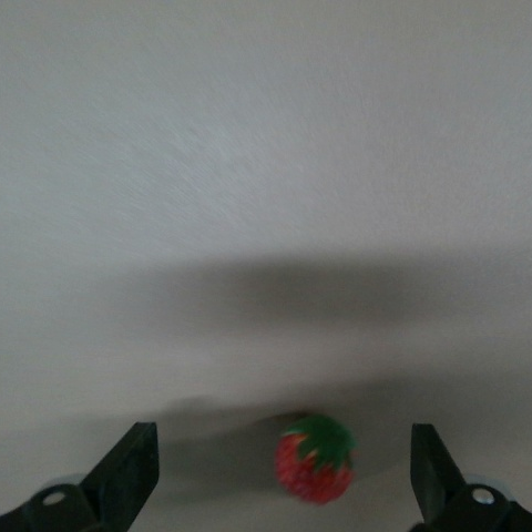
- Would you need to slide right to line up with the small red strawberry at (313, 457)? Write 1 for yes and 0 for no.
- 1
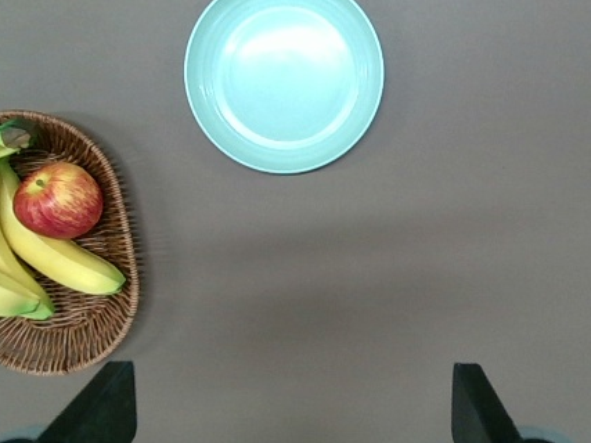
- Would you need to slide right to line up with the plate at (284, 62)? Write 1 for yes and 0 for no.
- 0
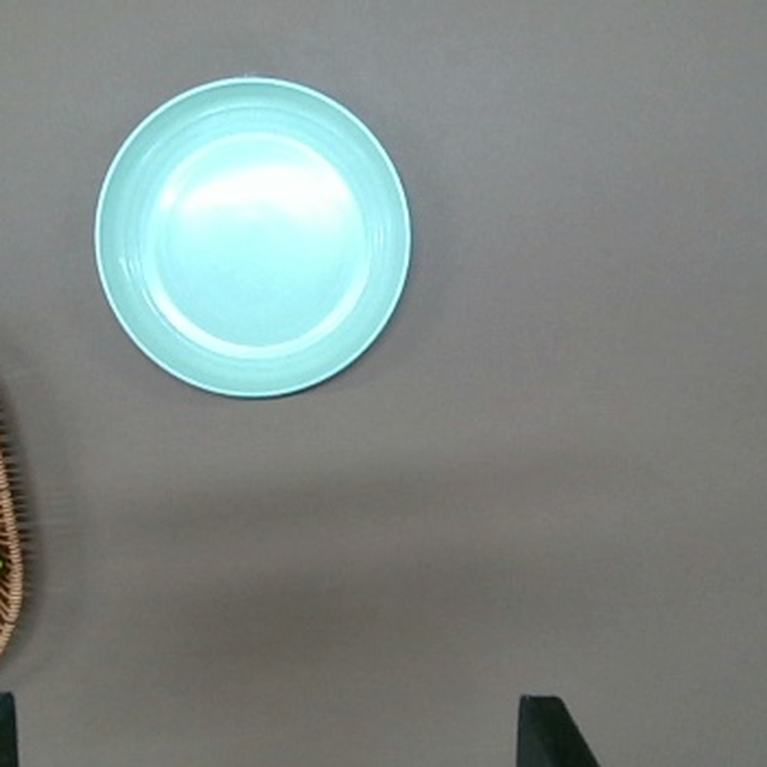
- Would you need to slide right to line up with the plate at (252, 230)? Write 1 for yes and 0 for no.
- 0
